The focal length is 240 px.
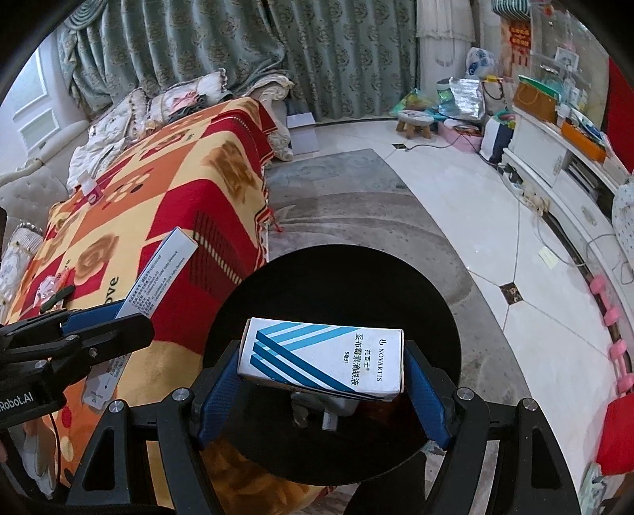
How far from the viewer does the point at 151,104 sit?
89.1 cm

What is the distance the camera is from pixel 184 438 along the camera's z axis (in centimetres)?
5.2

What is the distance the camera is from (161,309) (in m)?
0.158

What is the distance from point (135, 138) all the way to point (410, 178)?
1.468 metres

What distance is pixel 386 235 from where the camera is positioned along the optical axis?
69.5 centimetres

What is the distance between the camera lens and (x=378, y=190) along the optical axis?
2.722 ft

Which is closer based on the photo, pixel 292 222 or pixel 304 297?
pixel 304 297

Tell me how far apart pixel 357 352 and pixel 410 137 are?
140.3 centimetres

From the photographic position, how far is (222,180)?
0.303 meters

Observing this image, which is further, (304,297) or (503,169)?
(503,169)

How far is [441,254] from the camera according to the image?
636 millimetres

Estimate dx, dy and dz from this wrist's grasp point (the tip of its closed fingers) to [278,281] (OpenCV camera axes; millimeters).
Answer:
(-32, -36, 56)

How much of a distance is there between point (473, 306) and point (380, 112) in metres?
1.471

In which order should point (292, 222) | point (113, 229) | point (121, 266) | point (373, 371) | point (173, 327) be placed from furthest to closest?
point (292, 222) → point (113, 229) → point (121, 266) → point (173, 327) → point (373, 371)

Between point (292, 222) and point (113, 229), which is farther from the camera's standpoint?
point (292, 222)

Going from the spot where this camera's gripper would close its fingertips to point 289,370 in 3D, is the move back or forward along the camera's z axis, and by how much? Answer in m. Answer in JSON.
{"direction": "back", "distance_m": 0.030}

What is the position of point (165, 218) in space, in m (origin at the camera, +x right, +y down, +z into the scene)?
(-0.170, -0.069, 0.226)

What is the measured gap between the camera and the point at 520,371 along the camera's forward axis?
0.410m

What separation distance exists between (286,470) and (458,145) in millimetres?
1450

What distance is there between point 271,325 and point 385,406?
15.2 cm

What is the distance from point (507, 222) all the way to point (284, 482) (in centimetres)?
98.7

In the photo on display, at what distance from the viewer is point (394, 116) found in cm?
133.7

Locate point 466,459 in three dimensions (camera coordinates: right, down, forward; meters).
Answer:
(0.039, 0.047, 0.042)

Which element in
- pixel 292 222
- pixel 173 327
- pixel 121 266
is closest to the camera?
pixel 173 327

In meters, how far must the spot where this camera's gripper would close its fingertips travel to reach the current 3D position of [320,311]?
0.076

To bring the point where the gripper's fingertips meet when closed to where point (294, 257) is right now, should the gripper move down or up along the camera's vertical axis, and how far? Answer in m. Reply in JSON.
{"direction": "up", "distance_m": 0.054}

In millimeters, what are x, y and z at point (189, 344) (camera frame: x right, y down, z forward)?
(-97, 48, 161)
